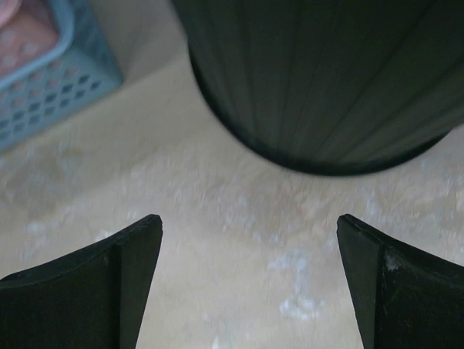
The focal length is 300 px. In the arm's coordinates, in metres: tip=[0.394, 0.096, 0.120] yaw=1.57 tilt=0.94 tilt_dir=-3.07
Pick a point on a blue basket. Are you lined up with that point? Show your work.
Blue basket: at (78, 72)
Where the gripper would land if it went straight down: (264, 213)
Offset right in the picture: about -0.126 m
Offset up in the picture: about 0.102 m
Picture right, in the arm's axes = (cos(yaw), sin(yaw)) = (cos(1.57), sin(1.57)) = (0.001, 1.000)
Picture up, in the arm's axes = (-sin(yaw), cos(yaw)) = (-1.000, 0.001)
Move = offset right * picture right + offset up * picture up = -0.126 * (0.001, 1.000) + 0.102 * (-1.000, 0.001) = (-0.102, -0.126) m
Goal = tip + move = (0.394, 0.096) + (-0.102, -0.126) = (0.292, -0.030) m
Length of the move = sqrt((-0.102)^2 + (-0.126)^2) = 0.162 m
Lined up (within 0.02 m)? 0.162 >= 0.02, so no
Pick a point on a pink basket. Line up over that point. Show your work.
Pink basket: at (28, 32)
Where the gripper would land if it went straight down: (264, 213)
Offset right in the picture: about -0.116 m
Offset up in the picture: about 0.100 m
Picture right, in the arm's axes = (cos(yaw), sin(yaw)) = (cos(1.57), sin(1.57)) = (0.001, 1.000)
Picture up, in the arm's axes = (-sin(yaw), cos(yaw)) = (-1.000, 0.001)
Move = offset right * picture right + offset up * picture up = -0.116 * (0.001, 1.000) + 0.100 * (-1.000, 0.001) = (-0.100, -0.116) m
Goal = tip + move = (0.394, 0.096) + (-0.100, -0.116) = (0.294, -0.020) m
Length of the move = sqrt((-0.100)^2 + (-0.116)^2) = 0.153 m
Lined up before moving (within 0.02 m)? 0.153 >= 0.02, so no
